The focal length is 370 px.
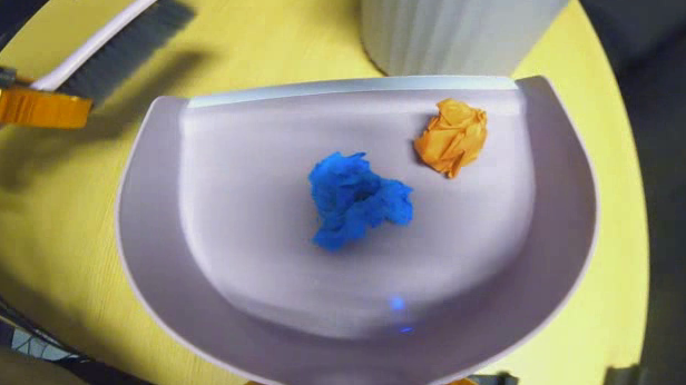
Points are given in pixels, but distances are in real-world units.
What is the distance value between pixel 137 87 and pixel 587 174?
363mm

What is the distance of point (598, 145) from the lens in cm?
25.2

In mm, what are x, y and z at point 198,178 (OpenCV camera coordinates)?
(-74, -8, 172)

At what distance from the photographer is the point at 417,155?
16.3 centimetres

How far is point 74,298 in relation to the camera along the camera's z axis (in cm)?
22.2

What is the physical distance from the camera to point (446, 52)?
21.7cm

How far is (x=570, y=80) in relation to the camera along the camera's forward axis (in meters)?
0.28

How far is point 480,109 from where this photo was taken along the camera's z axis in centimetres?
15.8

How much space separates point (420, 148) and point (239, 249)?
9.9cm

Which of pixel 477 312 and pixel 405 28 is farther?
pixel 405 28

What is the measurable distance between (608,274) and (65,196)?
0.46 metres

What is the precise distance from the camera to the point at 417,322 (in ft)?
0.46

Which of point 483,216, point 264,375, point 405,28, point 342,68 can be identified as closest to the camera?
point 264,375

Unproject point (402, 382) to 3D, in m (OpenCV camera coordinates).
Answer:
(0.019, 0.070, 0.100)

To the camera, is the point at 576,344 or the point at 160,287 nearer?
the point at 160,287

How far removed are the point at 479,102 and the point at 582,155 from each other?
60 mm

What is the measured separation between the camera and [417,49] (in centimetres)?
22.5

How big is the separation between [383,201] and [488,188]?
5.0 centimetres

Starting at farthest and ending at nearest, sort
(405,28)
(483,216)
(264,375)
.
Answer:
(405,28), (483,216), (264,375)

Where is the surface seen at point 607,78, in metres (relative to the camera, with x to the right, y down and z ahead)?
(0.273, -0.138, 0.278)

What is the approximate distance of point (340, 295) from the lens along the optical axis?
0.15 m

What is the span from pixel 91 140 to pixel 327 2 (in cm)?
28.1

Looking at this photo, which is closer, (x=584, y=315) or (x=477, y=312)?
(x=477, y=312)
